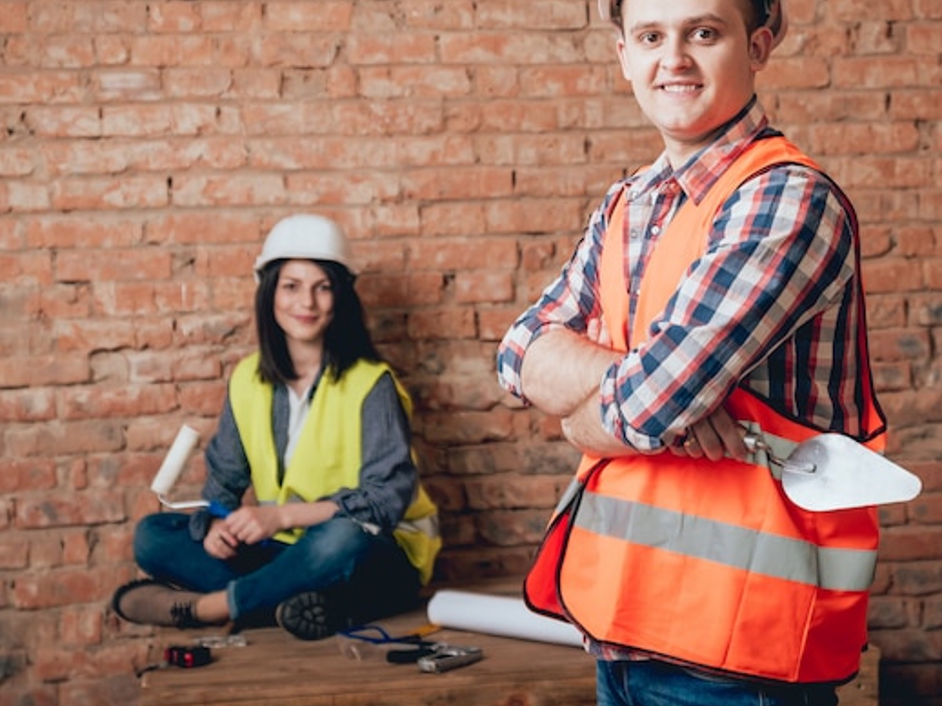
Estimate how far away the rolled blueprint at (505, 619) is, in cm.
270.7
